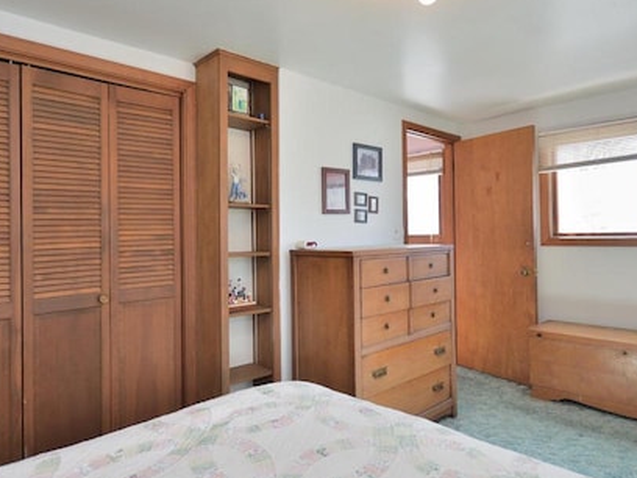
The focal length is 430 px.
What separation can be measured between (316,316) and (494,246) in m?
1.94

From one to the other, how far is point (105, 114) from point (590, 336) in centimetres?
339

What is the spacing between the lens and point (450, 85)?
9.75 ft

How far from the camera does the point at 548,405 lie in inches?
124

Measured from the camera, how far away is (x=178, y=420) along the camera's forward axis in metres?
1.44

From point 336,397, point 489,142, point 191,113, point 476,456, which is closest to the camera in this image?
point 476,456

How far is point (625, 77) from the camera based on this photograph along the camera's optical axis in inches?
113

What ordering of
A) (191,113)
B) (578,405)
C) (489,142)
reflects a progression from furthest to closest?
(489,142)
(578,405)
(191,113)

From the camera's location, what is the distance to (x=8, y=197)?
1975 mm

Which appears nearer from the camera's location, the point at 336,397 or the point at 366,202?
the point at 336,397

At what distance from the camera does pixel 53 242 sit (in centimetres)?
210

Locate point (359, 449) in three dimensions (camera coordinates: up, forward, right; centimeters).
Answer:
(-60, 125, 12)

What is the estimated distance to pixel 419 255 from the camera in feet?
9.14

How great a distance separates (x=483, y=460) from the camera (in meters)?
1.17

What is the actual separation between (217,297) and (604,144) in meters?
3.06

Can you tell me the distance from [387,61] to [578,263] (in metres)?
2.28

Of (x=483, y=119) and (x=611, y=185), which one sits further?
(x=483, y=119)

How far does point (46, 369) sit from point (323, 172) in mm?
1906

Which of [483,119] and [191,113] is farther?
[483,119]

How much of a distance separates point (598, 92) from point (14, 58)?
147 inches

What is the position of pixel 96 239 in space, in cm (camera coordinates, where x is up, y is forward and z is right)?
(0, 222, -113)

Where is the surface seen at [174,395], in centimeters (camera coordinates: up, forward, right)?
(-89, 250, -82)

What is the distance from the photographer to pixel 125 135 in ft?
7.59
